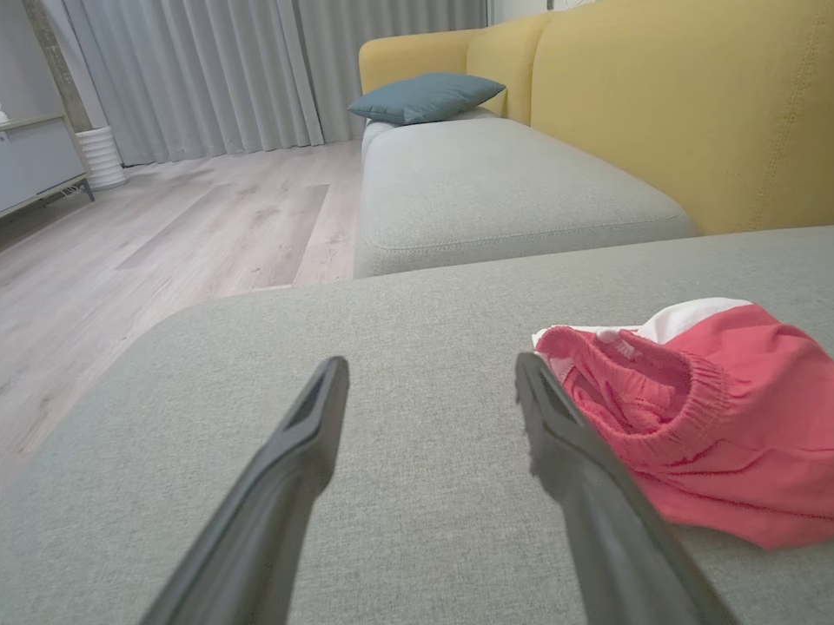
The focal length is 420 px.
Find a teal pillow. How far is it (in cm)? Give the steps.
Position in the image: (424, 95)
Opposite edges: (350, 107), (505, 88)
Size in pixels = sqrt((505 - 350)**2 + (107 - 88)**2) = 156 px
Physical size ~ 64.9 cm
Distance from the camera = focal length * physical size / size in pixels = 420 * 64.9 / 156 = 174.7 cm
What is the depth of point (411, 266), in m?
0.65
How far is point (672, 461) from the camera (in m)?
0.20
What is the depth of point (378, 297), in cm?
43.8
